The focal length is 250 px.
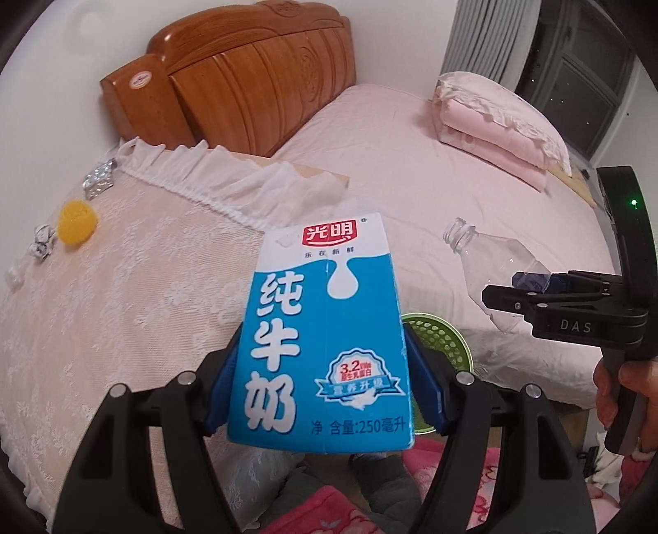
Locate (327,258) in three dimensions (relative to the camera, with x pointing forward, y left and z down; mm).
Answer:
(109, -2, -4)

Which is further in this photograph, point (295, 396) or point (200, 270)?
point (200, 270)

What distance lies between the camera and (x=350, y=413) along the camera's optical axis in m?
0.070

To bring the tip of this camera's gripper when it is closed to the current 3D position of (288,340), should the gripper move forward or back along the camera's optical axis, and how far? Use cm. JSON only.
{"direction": "back", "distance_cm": 4.0}

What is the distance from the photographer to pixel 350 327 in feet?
0.294

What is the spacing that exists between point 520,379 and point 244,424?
3.074 ft

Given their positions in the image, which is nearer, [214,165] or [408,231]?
[214,165]

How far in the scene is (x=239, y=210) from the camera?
273 millimetres

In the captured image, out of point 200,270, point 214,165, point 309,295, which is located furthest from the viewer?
point 214,165

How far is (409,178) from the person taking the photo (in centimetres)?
80.5

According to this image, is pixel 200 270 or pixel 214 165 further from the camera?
pixel 214 165

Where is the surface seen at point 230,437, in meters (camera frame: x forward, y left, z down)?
(0.069, 0.033, 0.059)

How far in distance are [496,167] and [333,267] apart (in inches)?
49.84

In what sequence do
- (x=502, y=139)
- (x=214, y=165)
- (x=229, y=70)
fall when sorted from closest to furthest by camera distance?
1. (x=214, y=165)
2. (x=229, y=70)
3. (x=502, y=139)

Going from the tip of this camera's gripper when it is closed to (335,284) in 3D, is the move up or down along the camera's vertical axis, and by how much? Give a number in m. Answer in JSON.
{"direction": "up", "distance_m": 0.028}

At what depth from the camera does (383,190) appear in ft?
2.495

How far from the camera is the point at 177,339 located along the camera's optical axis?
199 mm

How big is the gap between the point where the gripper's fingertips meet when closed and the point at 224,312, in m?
0.125

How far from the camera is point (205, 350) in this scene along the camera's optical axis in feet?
0.643

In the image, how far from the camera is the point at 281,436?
0.068 m

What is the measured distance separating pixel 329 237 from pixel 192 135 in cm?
60.1

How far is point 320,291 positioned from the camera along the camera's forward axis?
10.0cm

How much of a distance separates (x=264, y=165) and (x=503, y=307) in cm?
31.9

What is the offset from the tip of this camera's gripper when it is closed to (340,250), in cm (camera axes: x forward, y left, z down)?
(-2.0, -0.7, -4.3)

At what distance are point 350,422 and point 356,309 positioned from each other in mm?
42

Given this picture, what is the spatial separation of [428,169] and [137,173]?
91.3cm

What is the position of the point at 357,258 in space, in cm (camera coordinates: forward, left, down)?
(10.7, -1.4, -0.4)
